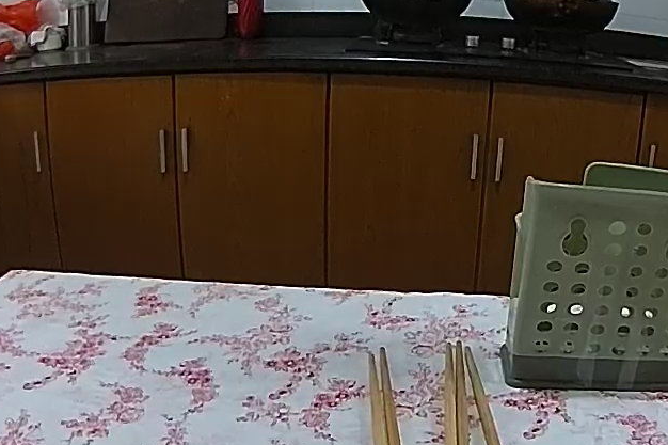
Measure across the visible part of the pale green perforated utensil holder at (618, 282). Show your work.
Real size: about 15.7 cm
Edges: (602, 389), (628, 164)
Apparent size = sqrt((628 - 602)^2 + (389 - 164)^2) = 226 px
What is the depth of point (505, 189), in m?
1.575
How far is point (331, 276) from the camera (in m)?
1.654
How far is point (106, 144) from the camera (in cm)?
149.6
